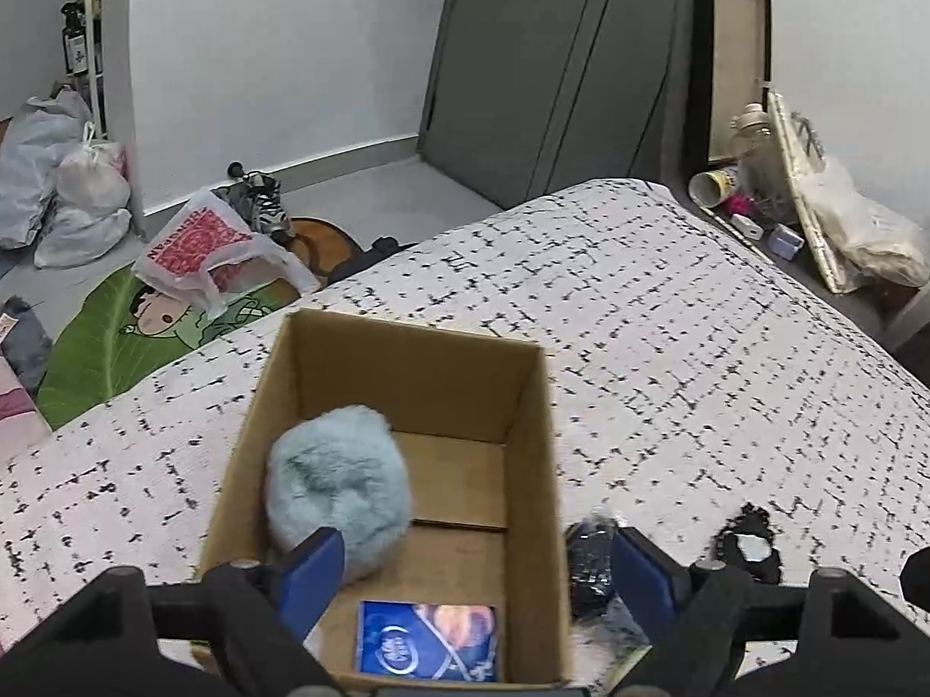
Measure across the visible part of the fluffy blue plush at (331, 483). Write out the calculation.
Real span ≈ 8.5 cm
Edge pixels: (307, 421), (367, 573)
Span in the image = sqrt((367 - 307)^2 + (573 - 421)^2) = 163 px
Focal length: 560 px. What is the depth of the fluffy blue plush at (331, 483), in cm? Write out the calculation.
Depth = focal length * real span / span in the image = 560 * 8.5 / 163 = 29.2 cm
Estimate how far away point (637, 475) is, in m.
0.391
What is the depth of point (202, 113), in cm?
106.1
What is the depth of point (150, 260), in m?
0.995
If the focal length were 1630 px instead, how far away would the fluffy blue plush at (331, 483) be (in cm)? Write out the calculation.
Depth = focal length * real span / span in the image = 1630 * 8.5 / 163 = 85.0 cm
